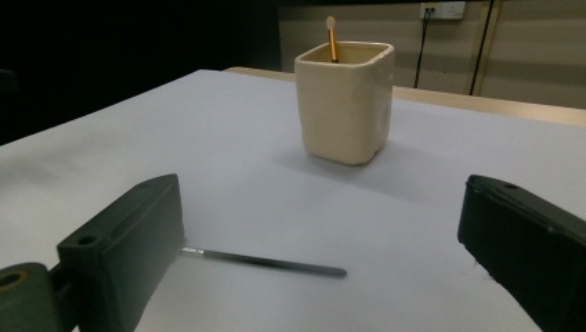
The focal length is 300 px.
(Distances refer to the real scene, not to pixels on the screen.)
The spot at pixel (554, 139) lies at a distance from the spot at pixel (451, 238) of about 21 centimetres.
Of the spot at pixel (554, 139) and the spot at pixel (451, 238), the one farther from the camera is the spot at pixel (554, 139).
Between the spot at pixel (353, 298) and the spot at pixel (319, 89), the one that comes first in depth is the spot at pixel (353, 298).
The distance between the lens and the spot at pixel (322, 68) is 27 centimetres.
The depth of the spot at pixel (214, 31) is 123 centimetres.
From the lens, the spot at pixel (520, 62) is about 123 centimetres away.
